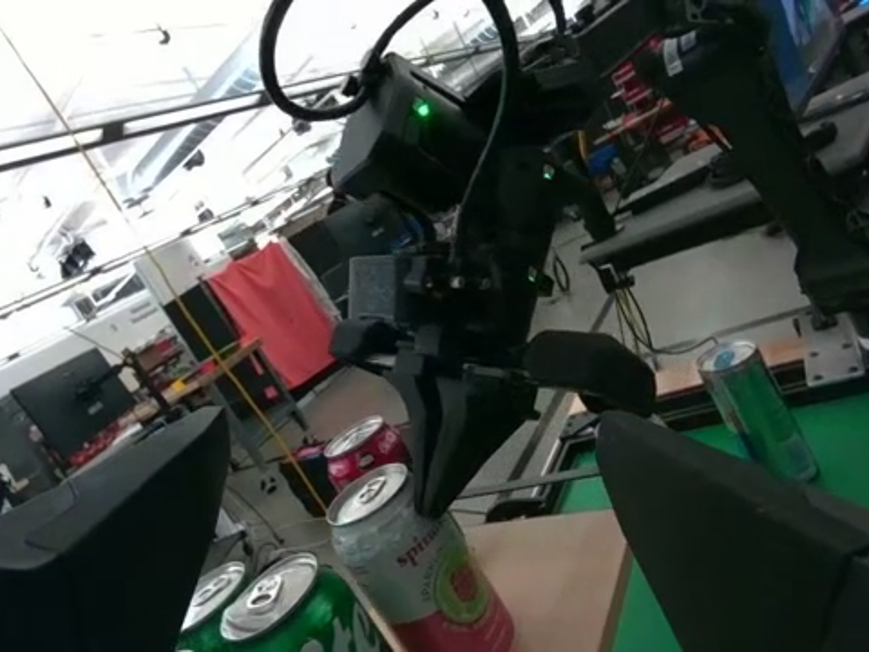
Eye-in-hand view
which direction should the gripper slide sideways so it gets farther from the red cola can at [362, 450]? right
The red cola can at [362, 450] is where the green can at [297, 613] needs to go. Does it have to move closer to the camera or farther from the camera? farther
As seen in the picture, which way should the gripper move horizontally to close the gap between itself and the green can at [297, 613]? left
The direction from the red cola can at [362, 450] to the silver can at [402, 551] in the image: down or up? down
